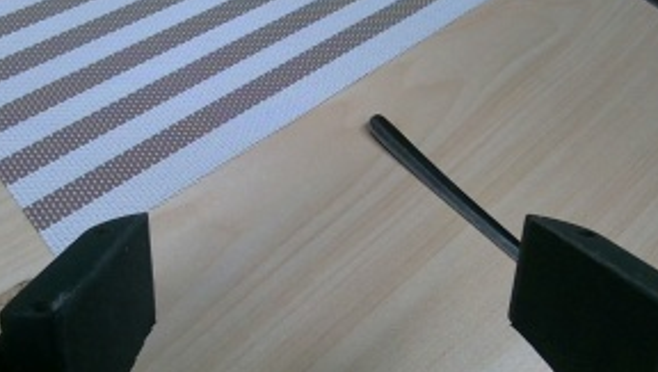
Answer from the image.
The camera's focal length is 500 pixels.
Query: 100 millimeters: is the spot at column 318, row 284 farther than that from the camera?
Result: yes
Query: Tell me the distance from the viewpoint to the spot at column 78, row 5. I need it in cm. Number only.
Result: 21.4
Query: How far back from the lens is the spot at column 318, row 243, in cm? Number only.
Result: 17.2
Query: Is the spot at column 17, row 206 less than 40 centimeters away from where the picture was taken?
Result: yes
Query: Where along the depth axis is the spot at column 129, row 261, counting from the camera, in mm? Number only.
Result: 82
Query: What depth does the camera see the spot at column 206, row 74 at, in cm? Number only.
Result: 20.5
